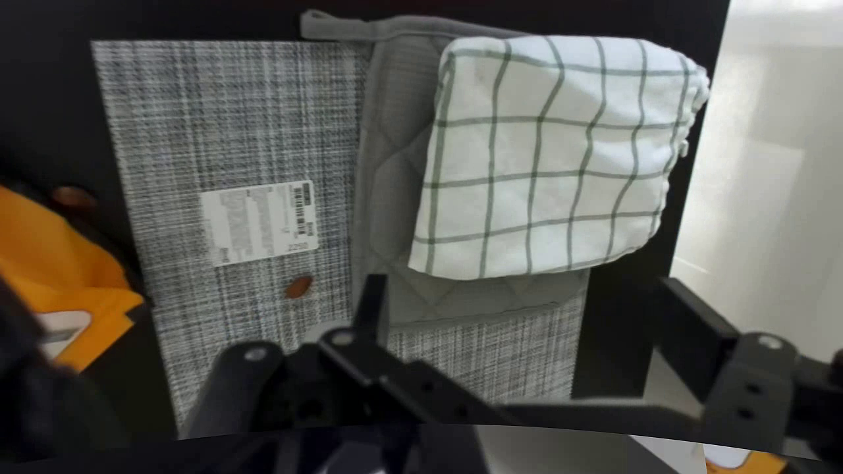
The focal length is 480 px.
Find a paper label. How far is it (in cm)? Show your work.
Location: (259, 222)
Opposite edges: (204, 230), (315, 214)
Span in pixels = sqrt((315 - 204)^2 + (230 - 214)^2) = 112 px
Actual span ≈ 6.0 cm
Distance = focal length * actual span / span in pixels = 480 * 6.0 / 112 = 25.7 cm
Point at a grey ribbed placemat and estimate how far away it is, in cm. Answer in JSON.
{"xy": [231, 118], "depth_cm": 24.7}
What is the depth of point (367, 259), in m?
0.302
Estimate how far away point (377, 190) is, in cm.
28.7
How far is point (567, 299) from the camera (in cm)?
39.9
